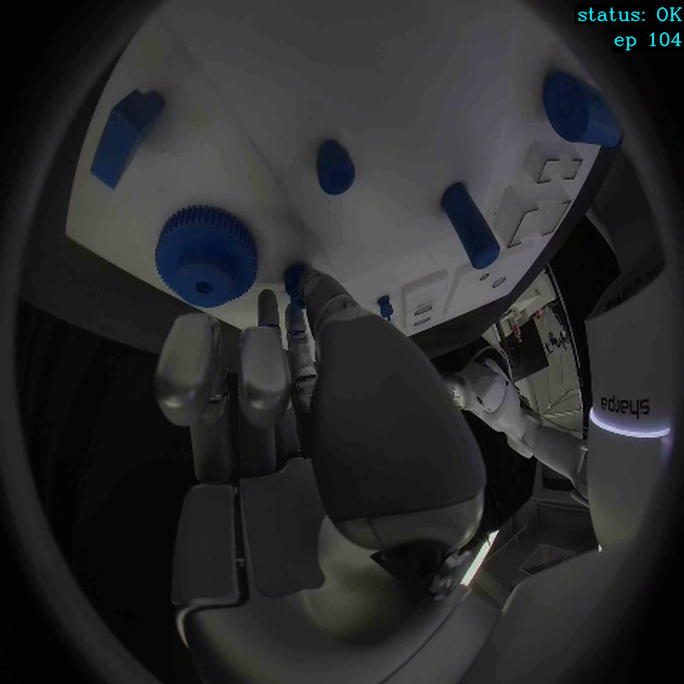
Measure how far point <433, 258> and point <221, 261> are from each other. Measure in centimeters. 16.6 centimeters.
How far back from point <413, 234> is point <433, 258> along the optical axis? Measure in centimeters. 4.7 centimeters.
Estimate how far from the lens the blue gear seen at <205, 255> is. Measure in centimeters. 7.9 centimeters.
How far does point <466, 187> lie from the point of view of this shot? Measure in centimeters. 8.2 centimeters.
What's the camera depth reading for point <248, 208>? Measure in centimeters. 8.4 centimeters.
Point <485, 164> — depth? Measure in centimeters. 6.8 centimeters.
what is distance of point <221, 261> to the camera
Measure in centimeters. 8.6 centimeters.
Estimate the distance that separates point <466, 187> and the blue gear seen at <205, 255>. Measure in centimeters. 14.6 centimeters.
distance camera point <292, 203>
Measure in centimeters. 7.7 centimeters.
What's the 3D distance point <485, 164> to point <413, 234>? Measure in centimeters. 5.6 centimeters.
